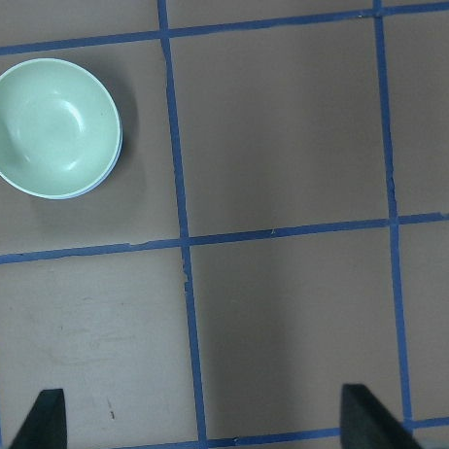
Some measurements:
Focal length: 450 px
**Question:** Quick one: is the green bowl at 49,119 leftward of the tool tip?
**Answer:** Yes

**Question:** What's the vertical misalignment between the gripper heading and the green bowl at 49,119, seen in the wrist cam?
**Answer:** Up 14.8 cm

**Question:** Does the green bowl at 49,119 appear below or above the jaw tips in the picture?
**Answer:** Above

